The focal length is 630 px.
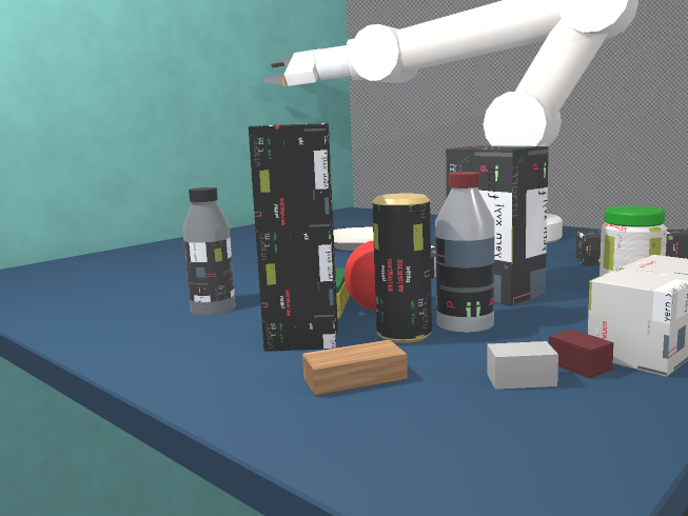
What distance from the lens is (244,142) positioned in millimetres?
1280

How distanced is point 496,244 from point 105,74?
73.8 centimetres

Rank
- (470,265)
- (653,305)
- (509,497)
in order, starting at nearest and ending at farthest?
(509,497) < (653,305) < (470,265)

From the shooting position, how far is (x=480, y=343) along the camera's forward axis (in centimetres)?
57.3

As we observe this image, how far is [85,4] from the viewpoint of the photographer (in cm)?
102.6

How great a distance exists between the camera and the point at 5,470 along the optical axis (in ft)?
3.371

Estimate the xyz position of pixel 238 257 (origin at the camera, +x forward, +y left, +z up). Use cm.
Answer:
(99.7, 16.4, 0.1)

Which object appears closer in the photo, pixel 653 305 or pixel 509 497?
pixel 509 497

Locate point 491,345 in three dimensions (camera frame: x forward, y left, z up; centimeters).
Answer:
(49.5, -11.6, -6.9)

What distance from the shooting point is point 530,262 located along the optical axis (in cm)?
69.1

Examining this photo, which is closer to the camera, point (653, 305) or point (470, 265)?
point (653, 305)

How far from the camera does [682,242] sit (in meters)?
0.822

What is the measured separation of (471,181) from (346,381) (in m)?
0.229

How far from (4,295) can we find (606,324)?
720 mm

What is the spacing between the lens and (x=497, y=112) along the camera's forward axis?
38.65 inches

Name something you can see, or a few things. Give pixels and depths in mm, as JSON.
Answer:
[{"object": "box", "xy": [294, 235], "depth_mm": 557}, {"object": "block", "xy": [583, 353], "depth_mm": 489}]

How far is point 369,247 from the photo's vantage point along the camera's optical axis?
0.661 m

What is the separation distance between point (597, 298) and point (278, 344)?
0.280 meters
